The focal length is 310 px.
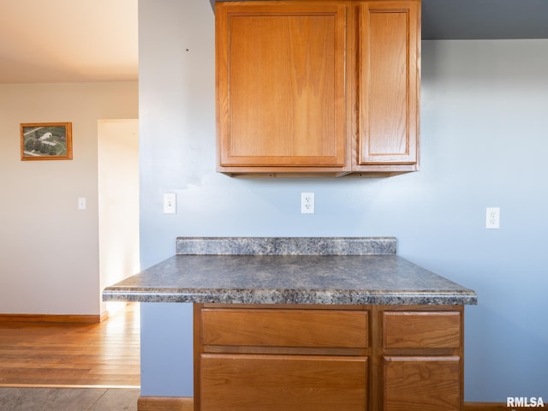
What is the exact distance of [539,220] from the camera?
1.71 m

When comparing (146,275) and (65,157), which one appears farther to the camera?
(65,157)

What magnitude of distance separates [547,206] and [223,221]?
177cm

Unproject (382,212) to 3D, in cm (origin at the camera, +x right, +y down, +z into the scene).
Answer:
(60, 4, 173)

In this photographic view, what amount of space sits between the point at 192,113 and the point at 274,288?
1.14 metres

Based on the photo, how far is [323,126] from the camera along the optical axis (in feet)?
4.43

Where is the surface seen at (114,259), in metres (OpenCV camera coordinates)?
(-1.72, 0.59, 3.38)

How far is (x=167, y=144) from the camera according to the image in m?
1.73

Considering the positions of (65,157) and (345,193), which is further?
(65,157)

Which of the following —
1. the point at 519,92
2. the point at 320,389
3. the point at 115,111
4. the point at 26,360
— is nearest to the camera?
the point at 320,389

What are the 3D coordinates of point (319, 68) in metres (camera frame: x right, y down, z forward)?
(0.20, -0.59, 1.34)

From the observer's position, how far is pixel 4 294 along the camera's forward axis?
3170mm

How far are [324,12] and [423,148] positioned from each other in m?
0.88

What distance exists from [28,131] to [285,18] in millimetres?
3071

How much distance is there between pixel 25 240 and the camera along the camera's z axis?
3.15 m

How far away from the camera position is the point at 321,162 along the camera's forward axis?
4.45 feet

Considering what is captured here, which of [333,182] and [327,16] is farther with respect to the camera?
[333,182]

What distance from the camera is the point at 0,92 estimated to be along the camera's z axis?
3125 millimetres

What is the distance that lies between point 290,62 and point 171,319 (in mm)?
1442

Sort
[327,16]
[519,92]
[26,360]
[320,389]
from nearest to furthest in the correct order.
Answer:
[320,389]
[327,16]
[519,92]
[26,360]

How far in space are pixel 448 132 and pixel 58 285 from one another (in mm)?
3626

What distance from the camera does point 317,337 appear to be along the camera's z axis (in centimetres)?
105

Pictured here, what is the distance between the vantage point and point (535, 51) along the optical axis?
1705mm
